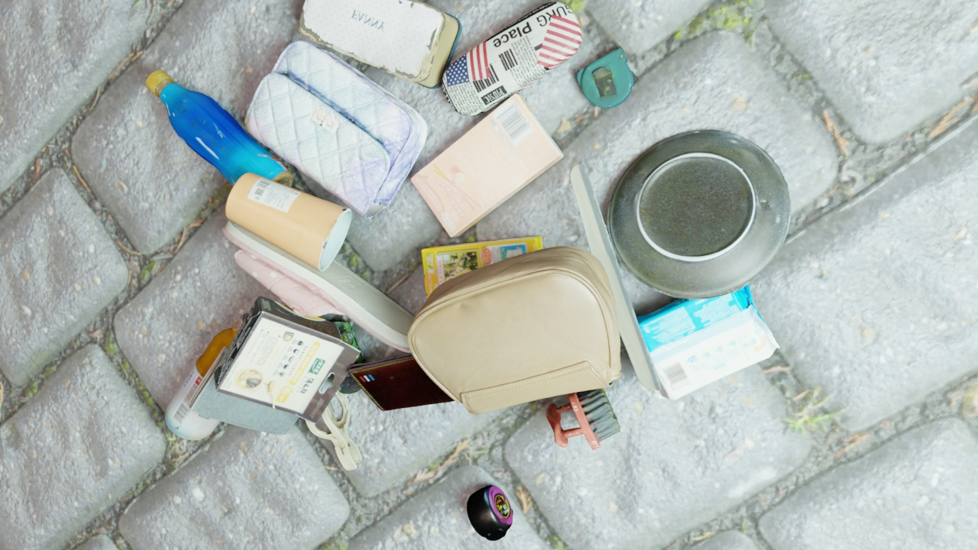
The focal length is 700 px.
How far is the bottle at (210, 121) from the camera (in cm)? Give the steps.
Opposite edges: (161, 70), (281, 183)
Physical size across the line of sight ≈ 20.2 cm
Size in pixels = √((281 − 161)² + (183 − 70)²) = 165 px
Depth = focal length × physical size ÷ size in pixels = 700 × 20.2 ÷ 165 = 85.7 cm
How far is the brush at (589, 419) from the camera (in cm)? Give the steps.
Opposite edges: (552, 431), (613, 410)
Physical size across the line of sight ≈ 6.7 cm
Size in pixels = √((613 − 552)² + (431 − 410)²) = 65 px
Depth = focal length × physical size ÷ size in pixels = 700 × 6.7 ÷ 65 = 72.2 cm
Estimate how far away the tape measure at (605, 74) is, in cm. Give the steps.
Opposite edges: (584, 95), (630, 68)
Physical size across the line of sight ≈ 5.6 cm
Size in pixels = √((630 − 584)² + (95 − 68)²) = 53 px
Depth = focal length × physical size ÷ size in pixels = 700 × 5.6 ÷ 53 = 74.0 cm
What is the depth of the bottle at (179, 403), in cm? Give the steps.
Opposite edges: (236, 329), (171, 431)
Physical size across the line of sight ≈ 15.7 cm
Size in pixels = √((236 − 171)² + (431 − 329)²) = 121 px
Depth = focal length × physical size ÷ size in pixels = 700 × 15.7 ÷ 121 = 90.8 cm
